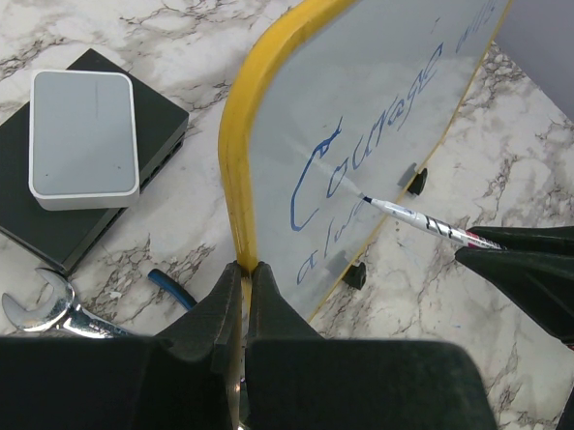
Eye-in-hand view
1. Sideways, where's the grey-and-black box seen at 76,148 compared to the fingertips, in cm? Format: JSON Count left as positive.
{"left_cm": 12.7}
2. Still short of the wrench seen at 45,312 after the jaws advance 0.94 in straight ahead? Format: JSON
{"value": true}
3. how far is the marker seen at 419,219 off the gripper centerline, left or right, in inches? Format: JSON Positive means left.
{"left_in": -4.1}
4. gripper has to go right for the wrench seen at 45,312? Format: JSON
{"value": false}
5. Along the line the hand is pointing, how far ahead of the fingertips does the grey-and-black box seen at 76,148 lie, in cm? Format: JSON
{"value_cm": 13.0}
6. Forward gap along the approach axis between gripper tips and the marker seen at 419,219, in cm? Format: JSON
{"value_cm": 7.5}
